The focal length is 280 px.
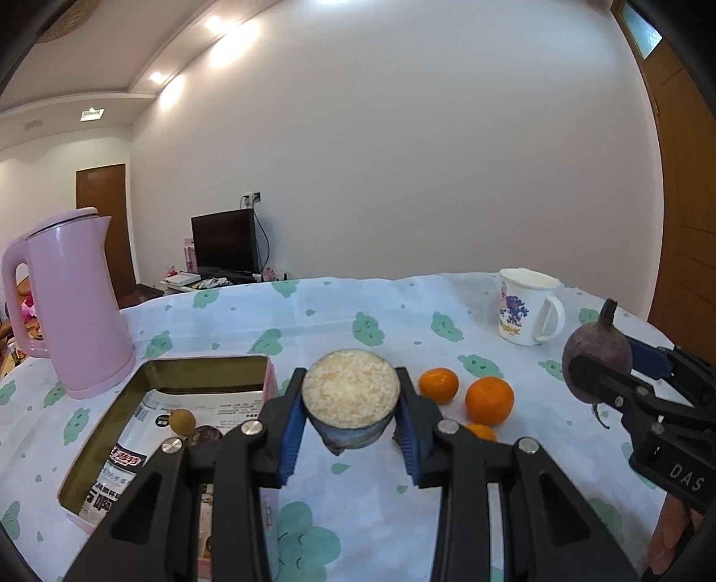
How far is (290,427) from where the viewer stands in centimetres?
8.0

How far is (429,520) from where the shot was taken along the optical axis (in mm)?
133

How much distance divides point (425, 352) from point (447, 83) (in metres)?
1.363

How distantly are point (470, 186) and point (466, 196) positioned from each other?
50mm

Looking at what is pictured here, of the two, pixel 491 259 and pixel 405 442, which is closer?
pixel 405 442

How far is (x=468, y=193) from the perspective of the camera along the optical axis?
1.122m

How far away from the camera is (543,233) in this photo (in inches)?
39.71

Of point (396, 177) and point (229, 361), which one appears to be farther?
point (396, 177)

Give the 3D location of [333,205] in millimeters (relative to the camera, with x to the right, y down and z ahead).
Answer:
(-97, -566, 1463)

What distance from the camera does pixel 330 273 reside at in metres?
1.606

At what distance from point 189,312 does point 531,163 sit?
54.48 inches

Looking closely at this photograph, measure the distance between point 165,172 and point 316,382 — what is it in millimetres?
3228

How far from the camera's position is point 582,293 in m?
0.379

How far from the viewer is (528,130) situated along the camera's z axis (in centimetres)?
86.9

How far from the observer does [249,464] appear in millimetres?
63

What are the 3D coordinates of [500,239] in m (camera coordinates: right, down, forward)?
(0.701, -0.314, 1.122)

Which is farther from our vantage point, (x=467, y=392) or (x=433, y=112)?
(x=433, y=112)
